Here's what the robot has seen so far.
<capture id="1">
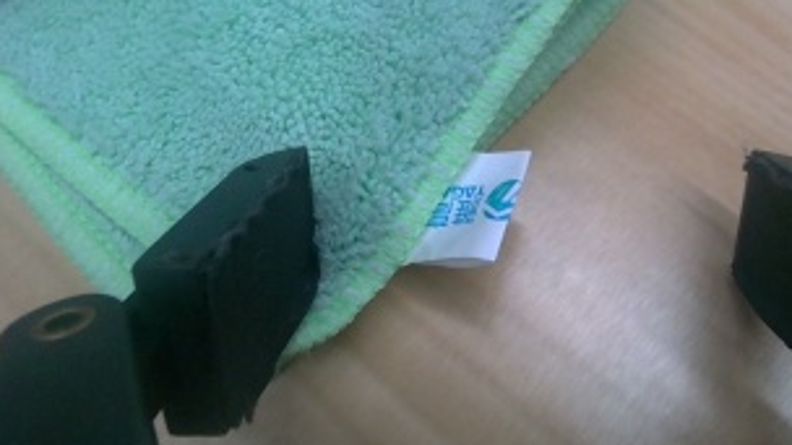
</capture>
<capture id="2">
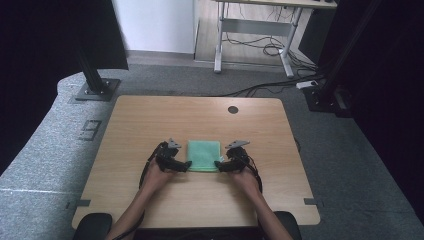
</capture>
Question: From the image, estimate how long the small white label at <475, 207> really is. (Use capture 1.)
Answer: around 19 millimetres

